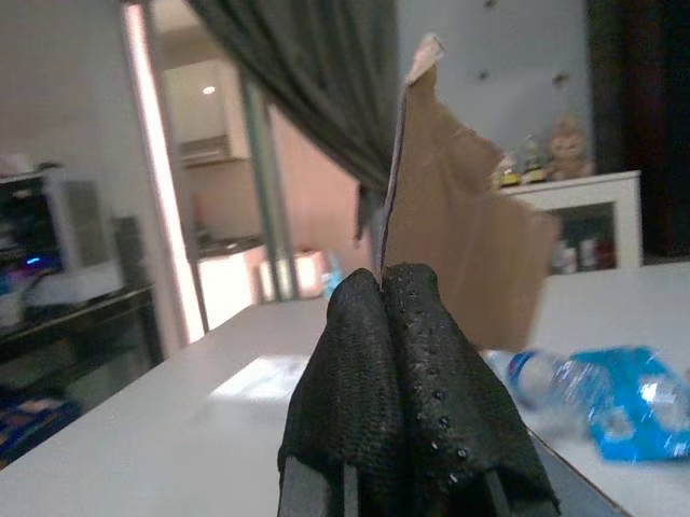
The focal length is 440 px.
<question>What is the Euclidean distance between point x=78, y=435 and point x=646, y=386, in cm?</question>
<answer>roughly 55.2 cm</answer>
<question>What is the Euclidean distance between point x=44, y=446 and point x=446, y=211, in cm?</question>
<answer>roughly 49.9 cm</answer>
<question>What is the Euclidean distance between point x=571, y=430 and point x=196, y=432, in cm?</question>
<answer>roughly 34.1 cm</answer>
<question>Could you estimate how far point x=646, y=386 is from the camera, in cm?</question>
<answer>About 35.5 cm from the camera.</answer>
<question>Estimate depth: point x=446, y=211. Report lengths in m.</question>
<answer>Somewhere near 0.173 m.</answer>
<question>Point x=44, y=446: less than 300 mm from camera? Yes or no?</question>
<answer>No.</answer>
